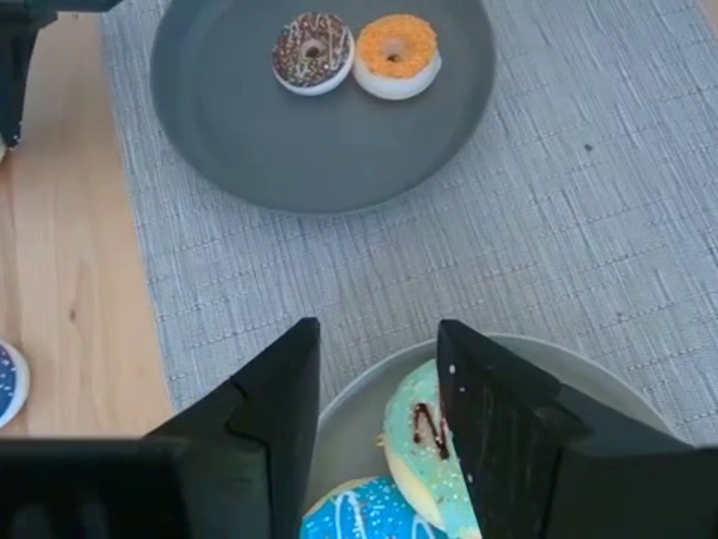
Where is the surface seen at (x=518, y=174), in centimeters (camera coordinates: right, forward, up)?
(8.9, 27.6, 5.3)

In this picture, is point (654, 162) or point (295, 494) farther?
point (654, 162)

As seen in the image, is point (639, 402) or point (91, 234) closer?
point (639, 402)

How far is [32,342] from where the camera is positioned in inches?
10.07

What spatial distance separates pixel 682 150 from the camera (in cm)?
27.8

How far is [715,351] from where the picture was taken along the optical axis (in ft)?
0.82

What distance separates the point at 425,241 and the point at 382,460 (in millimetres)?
115

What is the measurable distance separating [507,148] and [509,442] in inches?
9.27

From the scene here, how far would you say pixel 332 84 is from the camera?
274 mm

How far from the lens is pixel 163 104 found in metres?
0.27

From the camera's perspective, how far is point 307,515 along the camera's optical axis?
0.655 feet

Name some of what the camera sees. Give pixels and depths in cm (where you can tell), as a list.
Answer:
- orange donut (397, 56): 27.6 cm
- pale bowl (578, 376)
- dark plate (235, 150): 27.8 cm
- green donut (413, 427): 19.7 cm

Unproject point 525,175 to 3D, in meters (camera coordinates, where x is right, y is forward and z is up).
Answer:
(0.093, 0.276, 0.052)

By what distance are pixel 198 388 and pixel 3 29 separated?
205 millimetres

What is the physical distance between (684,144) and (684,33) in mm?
74

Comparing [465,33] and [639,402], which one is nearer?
[639,402]

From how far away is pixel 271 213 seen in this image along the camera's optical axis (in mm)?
272

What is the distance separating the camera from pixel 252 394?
0.228ft
